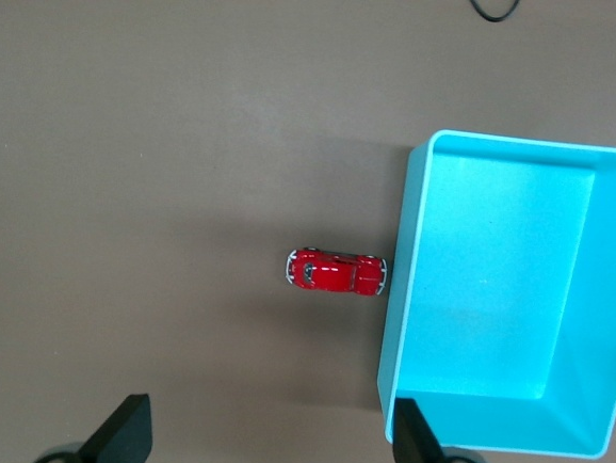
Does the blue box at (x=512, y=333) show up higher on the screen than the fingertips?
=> yes
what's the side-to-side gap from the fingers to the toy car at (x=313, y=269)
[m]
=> right by 0.026 m
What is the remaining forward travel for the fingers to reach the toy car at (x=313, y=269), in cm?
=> ~30.0 cm
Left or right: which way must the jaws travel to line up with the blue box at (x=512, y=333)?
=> right
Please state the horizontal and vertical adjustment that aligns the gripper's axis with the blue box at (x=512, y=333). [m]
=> right by 0.277 m, down by 0.076 m
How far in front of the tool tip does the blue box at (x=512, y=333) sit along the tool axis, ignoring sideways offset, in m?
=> ~0.343 m
